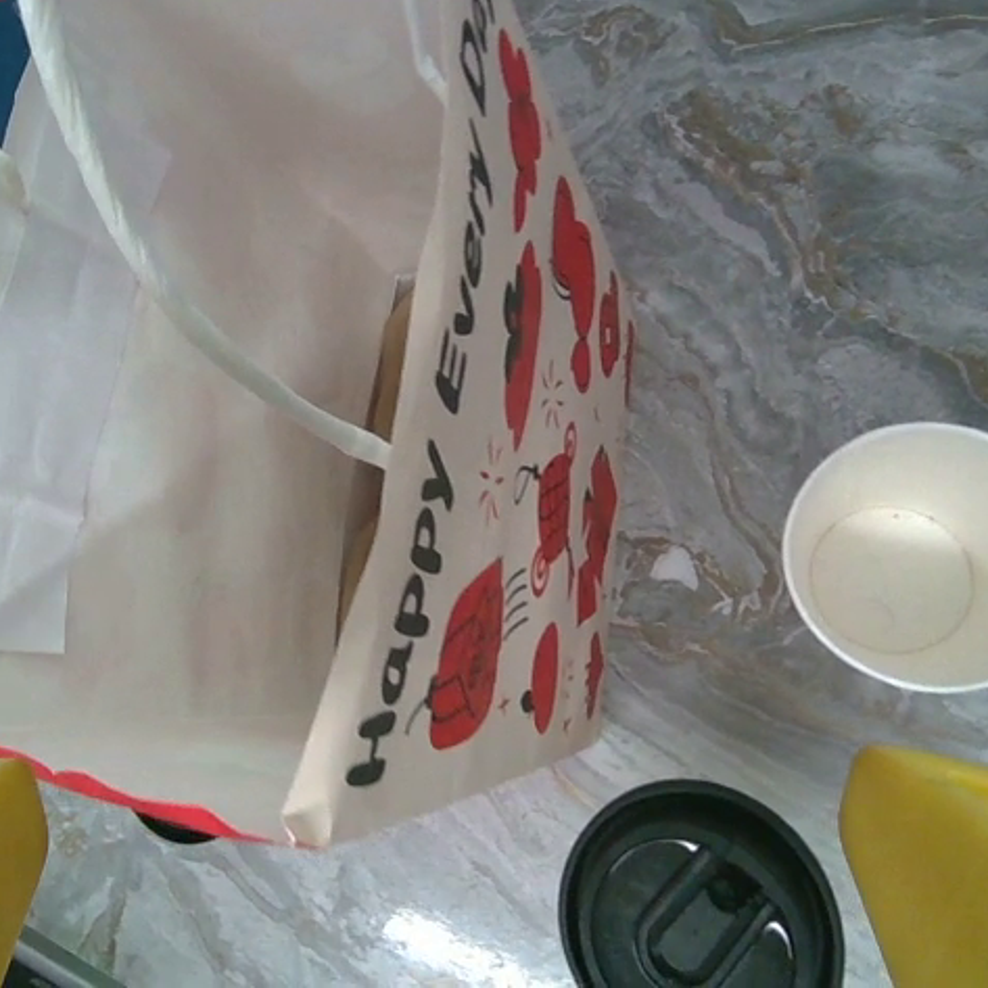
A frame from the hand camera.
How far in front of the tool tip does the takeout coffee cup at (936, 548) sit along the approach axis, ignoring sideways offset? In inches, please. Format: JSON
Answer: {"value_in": 8.8}
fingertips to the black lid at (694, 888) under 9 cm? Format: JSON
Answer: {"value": false}
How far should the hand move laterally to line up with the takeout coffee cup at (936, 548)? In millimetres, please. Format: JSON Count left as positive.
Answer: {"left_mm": -208}
